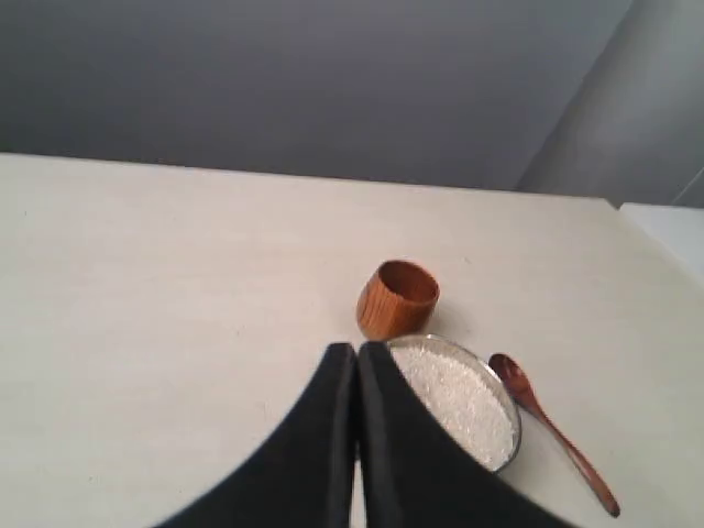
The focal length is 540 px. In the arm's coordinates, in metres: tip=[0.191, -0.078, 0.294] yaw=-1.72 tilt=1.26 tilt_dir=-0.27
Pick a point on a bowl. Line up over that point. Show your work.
Bowl: at (431, 343)
Spot straight below the gripper: below the image
Offset right in the image ~ 0.178 m
Offset up in the image ~ 0.264 m
Image right, in the arm's axes = (cos(yaw), sin(yaw)) = (cos(-1.72), sin(-1.72)) = (-0.149, -0.989)
Image up, in the arm's axes = (-sin(yaw), cos(yaw)) = (0.989, -0.149)
Move = offset right * image right + offset up * image up = 0.178 * (-0.149, -0.989) + 0.264 * (0.989, -0.149) = (0.235, -0.215) m
New position = tip + move = (0.191, -0.078) + (0.235, -0.215) = (0.426, -0.293) m
Distance to move = sqrt(0.235**2 + (-0.215)**2) = 0.319 m
Lined up to begin with (within 0.02 m)? 0.319 >= 0.02, so no
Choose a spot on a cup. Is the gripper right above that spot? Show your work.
Cup: at (397, 301)
Spot straight below the gripper: below the image
Offset right in the image ~ 0.140 m
Offset up in the image ~ 0.296 m
Image right, in the arm's axes = (cos(yaw), sin(yaw)) = (cos(-1.72), sin(-1.72)) = (-0.149, -0.989)
Image up, in the arm's axes = (-sin(yaw), cos(yaw)) = (0.989, -0.149)
Move = offset right * image right + offset up * image up = 0.140 * (-0.149, -0.989) + 0.296 * (0.989, -0.149) = (0.272, -0.183) m
New position = tip + move = (0.191, -0.078) + (0.272, -0.183) = (0.463, -0.261) m
Distance to move = sqrt(0.272**2 + (-0.183)**2) = 0.328 m
Lined up (within 0.02 m)? 0.328 >= 0.02, so no
